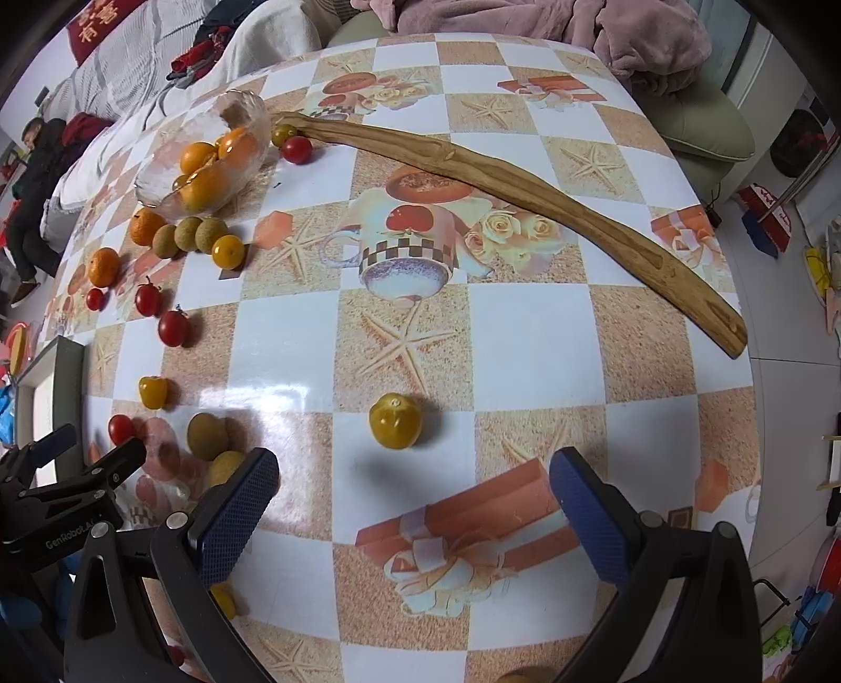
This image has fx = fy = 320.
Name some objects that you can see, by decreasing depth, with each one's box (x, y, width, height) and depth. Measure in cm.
yellow cherry tomato: [271, 124, 28, 25]; 18.9 cm
red cherry tomato: [281, 136, 31, 28]; 18.4 cm
red cherry tomato: [386, 205, 48, 28]; 17.1 cm
red cherry tomato: [135, 277, 27, 40]; 16.7 cm
yellow cherry tomato: [211, 234, 34, 36]; 16.5 cm
clear glass bowl: [135, 90, 136, 133]; 16.4 cm
red cherry tomato: [158, 307, 31, 40]; 15.6 cm
yellow cherry tomato: [138, 376, 30, 34]; 15.0 cm
wooden stick: [276, 112, 471, 246]; 13.6 cm
yellow cherry tomato: [369, 393, 54, 57]; 12.7 cm
yellow cherry tomato: [210, 583, 27, 37]; 12.3 cm

